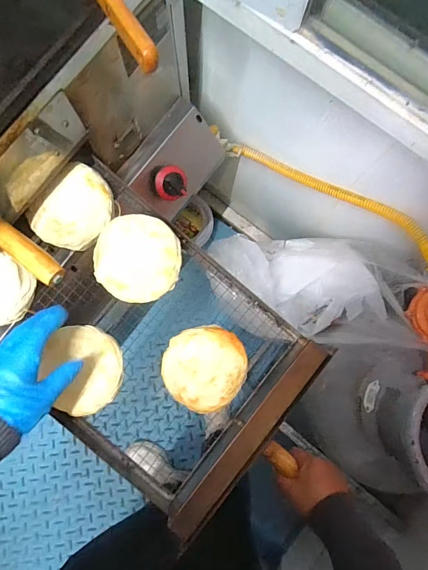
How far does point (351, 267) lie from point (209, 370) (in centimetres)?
36.6

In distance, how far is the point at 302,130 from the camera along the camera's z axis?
62.0 centimetres

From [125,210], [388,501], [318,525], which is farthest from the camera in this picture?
[388,501]

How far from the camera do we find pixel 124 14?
1.062 ft

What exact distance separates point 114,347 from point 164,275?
0.113m

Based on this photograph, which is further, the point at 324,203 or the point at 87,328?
the point at 324,203

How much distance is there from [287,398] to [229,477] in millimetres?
117

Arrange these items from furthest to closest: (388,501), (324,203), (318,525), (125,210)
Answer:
(324,203) > (388,501) > (125,210) > (318,525)

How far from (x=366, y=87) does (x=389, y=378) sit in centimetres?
42.1

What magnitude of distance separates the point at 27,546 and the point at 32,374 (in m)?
1.036

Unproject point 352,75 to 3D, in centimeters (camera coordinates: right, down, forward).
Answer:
(15.5, -23.5, 40.5)

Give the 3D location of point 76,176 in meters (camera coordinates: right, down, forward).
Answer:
(-0.184, -0.145, 0.484)

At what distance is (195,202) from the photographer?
3.324ft

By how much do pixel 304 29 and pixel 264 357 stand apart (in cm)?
40.4

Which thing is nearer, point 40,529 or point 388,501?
point 388,501

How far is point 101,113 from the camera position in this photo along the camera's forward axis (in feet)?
1.504

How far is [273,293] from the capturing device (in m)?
0.633

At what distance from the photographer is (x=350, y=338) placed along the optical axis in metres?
0.614

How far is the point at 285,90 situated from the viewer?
1.813 feet

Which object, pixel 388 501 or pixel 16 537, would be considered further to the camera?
pixel 16 537

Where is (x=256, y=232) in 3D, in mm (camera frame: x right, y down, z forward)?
(135, -165, 1146)

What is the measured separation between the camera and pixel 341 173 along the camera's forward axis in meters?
0.655

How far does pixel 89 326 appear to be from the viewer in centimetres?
46.9
